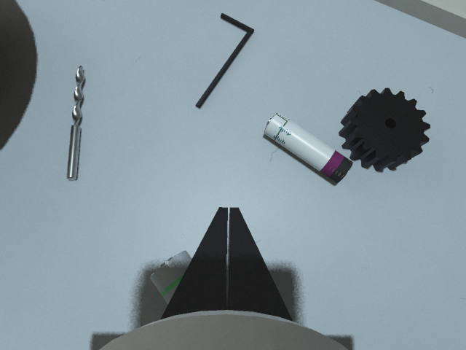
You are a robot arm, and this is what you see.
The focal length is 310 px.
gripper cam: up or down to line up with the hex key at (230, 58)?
Up.
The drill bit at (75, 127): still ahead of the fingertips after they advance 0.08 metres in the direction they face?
No.
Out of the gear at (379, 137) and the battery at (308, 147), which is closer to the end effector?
The battery.
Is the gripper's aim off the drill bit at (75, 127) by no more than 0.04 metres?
No.
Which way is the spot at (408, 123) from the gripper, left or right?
Right.
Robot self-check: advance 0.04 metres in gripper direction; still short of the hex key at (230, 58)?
Yes.
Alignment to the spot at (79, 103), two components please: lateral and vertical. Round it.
Left 0.09 metres and up 0.04 metres.
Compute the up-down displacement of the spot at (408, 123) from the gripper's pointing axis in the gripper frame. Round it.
Up 0.04 metres.
